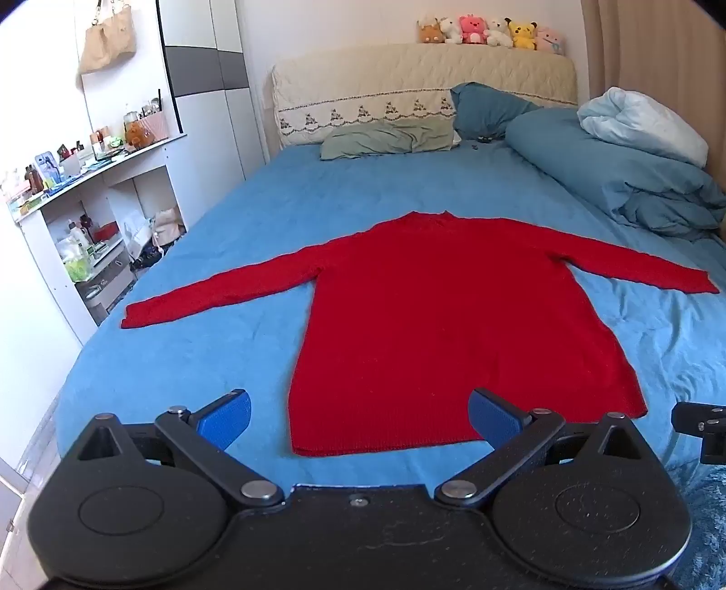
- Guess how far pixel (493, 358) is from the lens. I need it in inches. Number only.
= 15.8
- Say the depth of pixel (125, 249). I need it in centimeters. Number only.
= 112.8
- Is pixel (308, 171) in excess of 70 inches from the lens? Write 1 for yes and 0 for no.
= 0
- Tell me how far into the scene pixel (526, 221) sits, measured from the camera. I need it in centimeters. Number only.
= 70.2
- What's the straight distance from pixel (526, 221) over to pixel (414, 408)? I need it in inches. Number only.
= 22.7
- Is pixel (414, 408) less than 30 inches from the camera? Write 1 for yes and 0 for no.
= 1
